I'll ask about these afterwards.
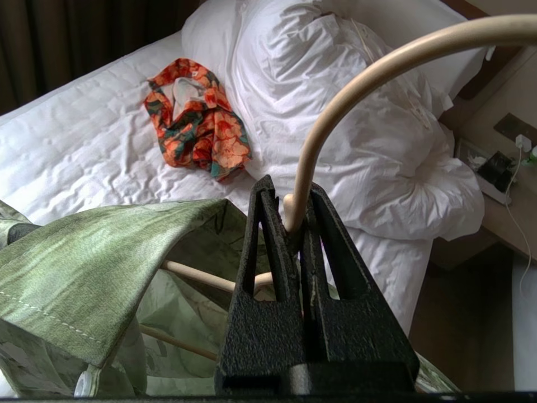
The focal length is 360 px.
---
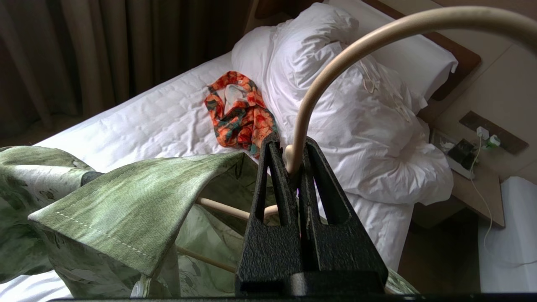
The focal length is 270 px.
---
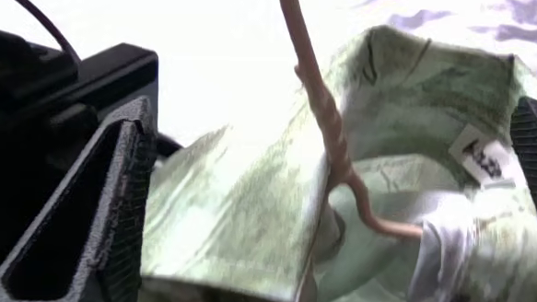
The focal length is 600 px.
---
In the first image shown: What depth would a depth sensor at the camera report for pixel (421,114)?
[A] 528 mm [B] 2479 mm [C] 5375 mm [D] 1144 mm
D
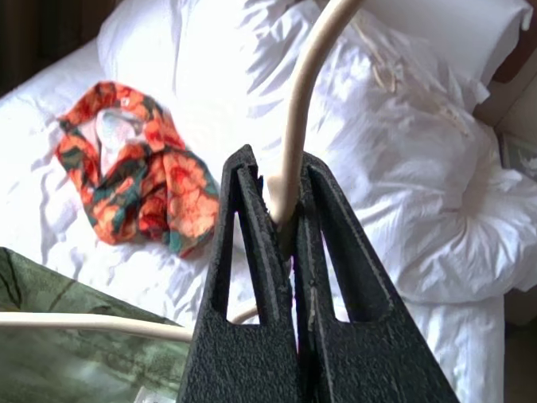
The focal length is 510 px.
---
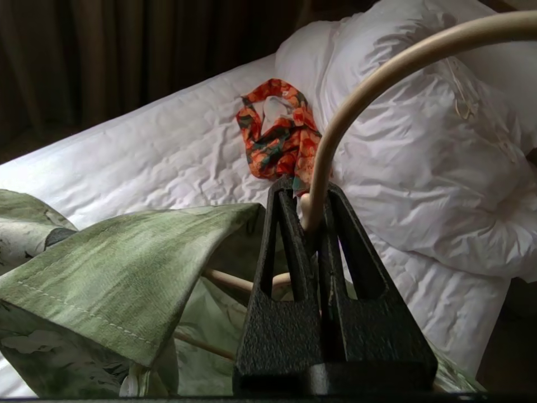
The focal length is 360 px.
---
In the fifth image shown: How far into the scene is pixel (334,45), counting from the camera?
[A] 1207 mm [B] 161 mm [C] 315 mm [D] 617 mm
A
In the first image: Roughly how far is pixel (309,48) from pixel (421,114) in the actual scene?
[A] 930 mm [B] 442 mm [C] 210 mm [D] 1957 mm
B
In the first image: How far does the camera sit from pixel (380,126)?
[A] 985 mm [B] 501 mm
A
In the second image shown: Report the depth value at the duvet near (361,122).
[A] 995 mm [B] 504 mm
A
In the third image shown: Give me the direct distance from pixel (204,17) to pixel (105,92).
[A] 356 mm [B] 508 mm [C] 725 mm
B
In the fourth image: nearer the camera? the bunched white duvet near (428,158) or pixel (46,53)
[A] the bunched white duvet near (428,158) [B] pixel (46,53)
A
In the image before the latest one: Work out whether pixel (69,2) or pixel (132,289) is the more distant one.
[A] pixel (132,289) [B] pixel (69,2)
B
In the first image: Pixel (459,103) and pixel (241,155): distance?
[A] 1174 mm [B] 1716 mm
A
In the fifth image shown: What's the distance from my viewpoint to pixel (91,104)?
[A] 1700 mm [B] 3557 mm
A
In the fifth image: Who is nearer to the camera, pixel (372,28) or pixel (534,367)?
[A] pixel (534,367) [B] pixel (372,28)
B
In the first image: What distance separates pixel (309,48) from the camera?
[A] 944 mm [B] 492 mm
A
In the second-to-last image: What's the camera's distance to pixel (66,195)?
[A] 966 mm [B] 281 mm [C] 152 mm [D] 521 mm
A
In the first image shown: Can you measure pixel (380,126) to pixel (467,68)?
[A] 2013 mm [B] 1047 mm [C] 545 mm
C
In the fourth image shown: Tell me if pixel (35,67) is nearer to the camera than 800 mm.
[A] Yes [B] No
B
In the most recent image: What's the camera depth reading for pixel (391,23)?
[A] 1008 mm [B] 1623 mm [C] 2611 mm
A
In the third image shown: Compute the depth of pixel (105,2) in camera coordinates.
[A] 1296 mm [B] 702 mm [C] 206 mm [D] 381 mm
B
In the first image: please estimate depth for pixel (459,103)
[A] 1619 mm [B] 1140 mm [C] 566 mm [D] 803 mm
A
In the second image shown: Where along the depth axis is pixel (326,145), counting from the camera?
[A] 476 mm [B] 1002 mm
B
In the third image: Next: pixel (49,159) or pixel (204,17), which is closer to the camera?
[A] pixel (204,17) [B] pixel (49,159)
B
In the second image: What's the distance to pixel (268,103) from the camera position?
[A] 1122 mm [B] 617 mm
A
